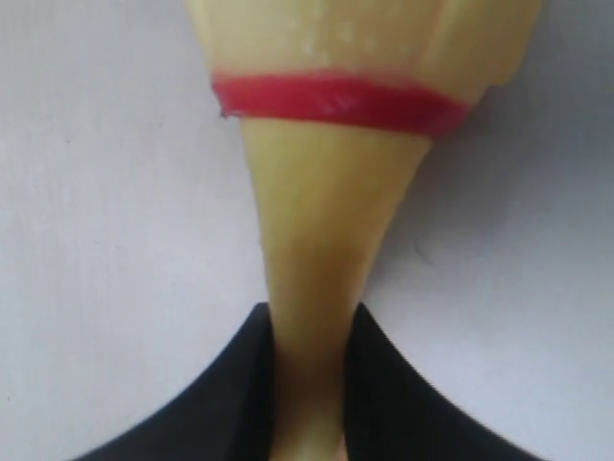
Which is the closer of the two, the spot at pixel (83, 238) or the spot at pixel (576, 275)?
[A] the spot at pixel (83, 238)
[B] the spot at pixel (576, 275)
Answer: [B]
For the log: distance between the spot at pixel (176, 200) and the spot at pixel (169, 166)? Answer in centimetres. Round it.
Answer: 1 cm
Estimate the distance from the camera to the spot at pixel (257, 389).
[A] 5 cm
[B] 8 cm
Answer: [B]
